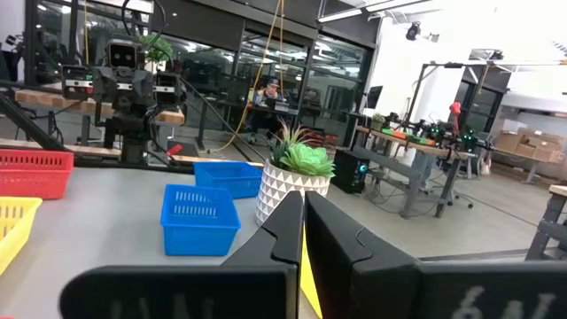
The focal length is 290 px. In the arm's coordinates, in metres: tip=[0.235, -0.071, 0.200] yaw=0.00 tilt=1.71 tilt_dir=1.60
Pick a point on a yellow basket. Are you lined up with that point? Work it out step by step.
Yellow basket: at (19, 207)
Spot straight below the gripper: below the image
Error right in the image ≈ -0.311 m
Error up in the image ≈ 0.237 m
Image right, in the arm's axes = (cos(yaw), sin(yaw)) = (cos(0.00), sin(0.00)) = (1.000, 0.000)
Image up, in the arm's axes = (-sin(yaw), cos(yaw)) = (0.000, 1.000)
Move = error right × image right + error up × image up = -0.311 × (1.000, 0.000) + 0.237 × (0.000, 1.000) = (-0.311, 0.237) m
Goal = tip + move = (0.235, -0.071) + (-0.311, 0.237) = (-0.076, 0.166) m
Length of the move = √((-0.311)² + 0.237²) = 0.391 m
Lined up (within 0.02 m)? 0.391 ≥ 0.02, so no
